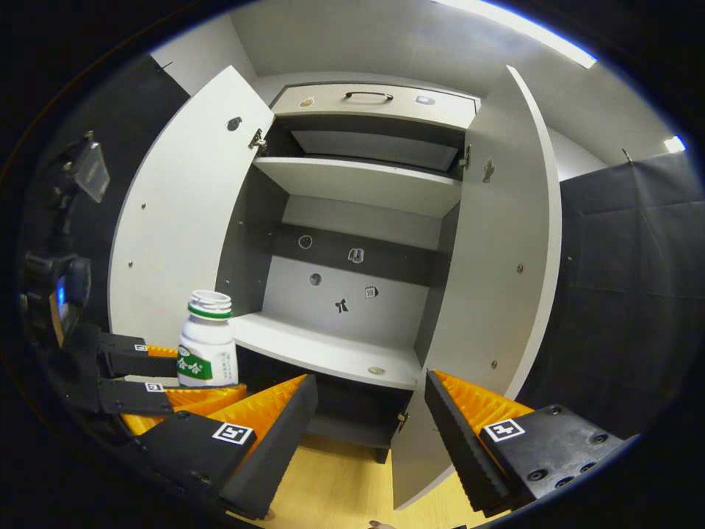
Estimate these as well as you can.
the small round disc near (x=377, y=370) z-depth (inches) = 17.1
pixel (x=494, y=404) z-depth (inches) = 3.1
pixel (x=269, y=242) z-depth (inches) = 26.0
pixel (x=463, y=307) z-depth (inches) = 11.2
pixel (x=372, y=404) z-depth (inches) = 22.2
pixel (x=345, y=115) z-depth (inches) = 17.9
